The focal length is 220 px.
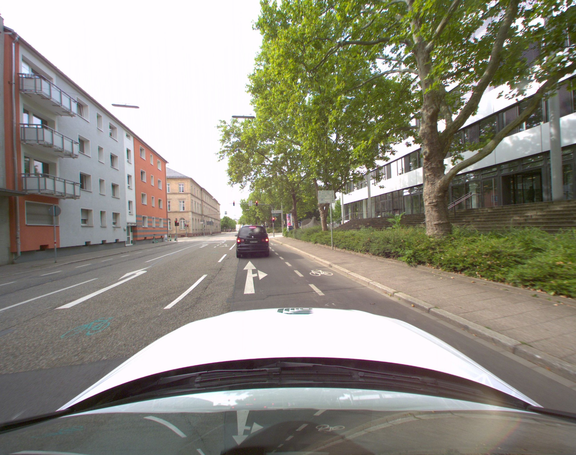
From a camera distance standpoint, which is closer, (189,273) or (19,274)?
(189,273)

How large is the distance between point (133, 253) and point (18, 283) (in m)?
9.94

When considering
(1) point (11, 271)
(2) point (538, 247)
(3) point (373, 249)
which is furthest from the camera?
(1) point (11, 271)

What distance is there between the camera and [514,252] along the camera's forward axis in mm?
5014

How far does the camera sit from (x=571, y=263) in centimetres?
385

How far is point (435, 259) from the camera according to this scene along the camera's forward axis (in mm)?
6069

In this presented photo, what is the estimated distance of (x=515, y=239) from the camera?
5.45m

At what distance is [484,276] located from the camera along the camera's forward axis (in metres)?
4.95

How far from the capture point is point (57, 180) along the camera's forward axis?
12.9 m

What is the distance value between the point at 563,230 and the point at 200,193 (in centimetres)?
6581

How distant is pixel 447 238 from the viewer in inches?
259

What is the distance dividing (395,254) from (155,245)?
25.9 metres

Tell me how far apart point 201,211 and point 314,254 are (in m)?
57.4

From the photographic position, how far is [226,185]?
85.4 feet

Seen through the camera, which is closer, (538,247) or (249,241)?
(538,247)

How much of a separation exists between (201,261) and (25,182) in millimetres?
11375

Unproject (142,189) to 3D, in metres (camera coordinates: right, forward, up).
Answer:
(-18.03, 26.02, 4.37)

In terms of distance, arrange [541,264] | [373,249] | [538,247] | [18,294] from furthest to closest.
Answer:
[373,249], [18,294], [538,247], [541,264]

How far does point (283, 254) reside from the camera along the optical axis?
41.4ft

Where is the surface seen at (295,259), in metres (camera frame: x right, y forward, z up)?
(0.14, 10.41, -1.59)

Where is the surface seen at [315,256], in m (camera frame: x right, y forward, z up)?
(1.14, 10.56, -1.48)

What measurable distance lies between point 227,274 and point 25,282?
23.2ft

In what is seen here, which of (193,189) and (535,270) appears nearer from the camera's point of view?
(535,270)
